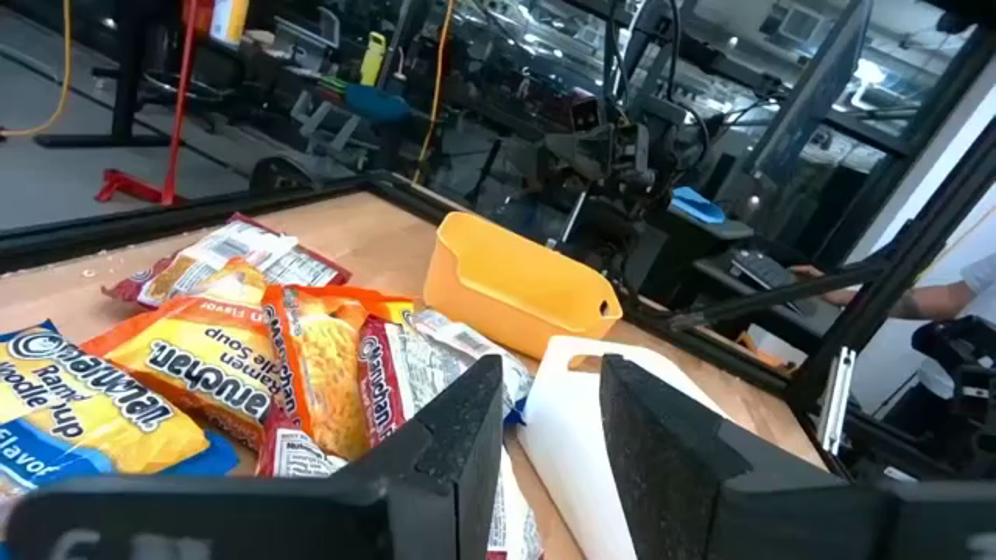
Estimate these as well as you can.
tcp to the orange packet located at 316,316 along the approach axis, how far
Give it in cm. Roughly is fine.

17

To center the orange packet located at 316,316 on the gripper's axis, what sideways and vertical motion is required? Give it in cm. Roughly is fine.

12 left, 6 down

